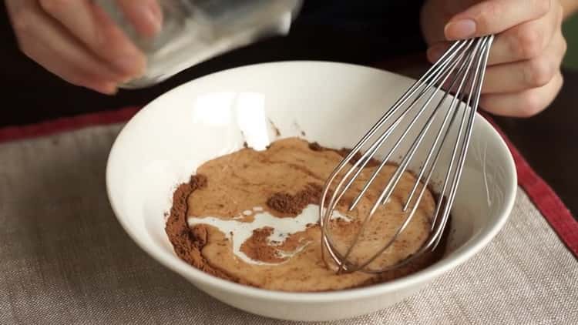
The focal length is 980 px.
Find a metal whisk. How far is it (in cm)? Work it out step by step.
Pixel: (414, 109)
Edge pixels: (337, 271), (490, 35)
Apparent size = √((490 − 337)² + (271 − 35)²) = 281 px
Real size ≈ 13.1 cm
Distance = focal length × real size / apparent size = 980 × 13.1 / 281 = 45.7 cm
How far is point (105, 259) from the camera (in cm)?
45.0
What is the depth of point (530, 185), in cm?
49.7
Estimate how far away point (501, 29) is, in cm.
46.1
